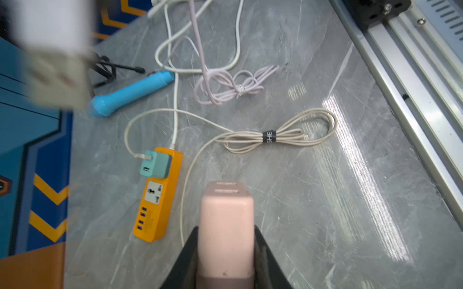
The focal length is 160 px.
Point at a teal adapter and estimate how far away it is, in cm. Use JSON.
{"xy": [155, 167], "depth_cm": 26.7}
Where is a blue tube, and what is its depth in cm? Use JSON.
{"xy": [105, 104], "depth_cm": 39.4}
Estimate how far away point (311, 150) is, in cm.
26.3
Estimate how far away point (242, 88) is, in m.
0.312
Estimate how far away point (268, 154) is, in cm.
28.3
